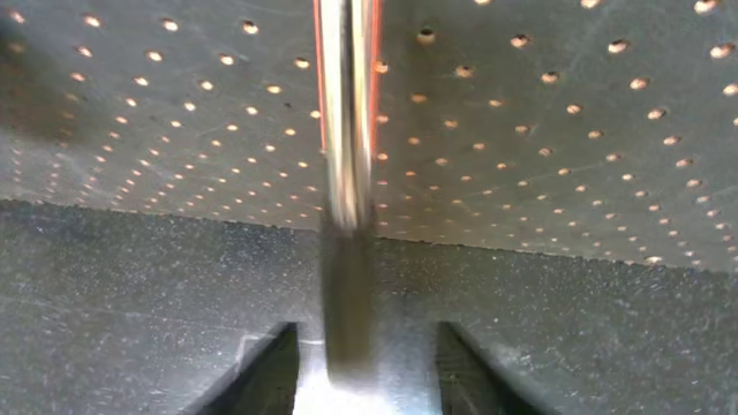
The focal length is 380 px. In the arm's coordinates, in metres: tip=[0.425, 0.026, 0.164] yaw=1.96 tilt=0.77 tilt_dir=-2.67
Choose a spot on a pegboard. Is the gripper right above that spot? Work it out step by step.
Pegboard: pixel (557, 120)
Where the gripper would land: (386, 320)
Offset right in the image: about 0.063 m
Offset up in the image: about 0.070 m
Image right, in the arm's axes = (cos(yaw), sin(yaw)) = (cos(1.96), sin(1.96)) = (-0.379, 0.925)
Image up, in the arm's axes = (-sin(yaw), cos(yaw)) = (-0.925, -0.379)
Move = offset right * image right + offset up * image up = 0.063 * (-0.379, 0.925) + 0.070 * (-0.925, -0.379) = (-0.089, 0.032) m
New position = tip + move = (0.425, 0.026) + (-0.089, 0.032) = (0.336, 0.058) m
Length of the move = sqrt((-0.089)^2 + 0.032^2) = 0.095 m
Lined up (within 0.02 m)? 0.095 >= 0.02, so no
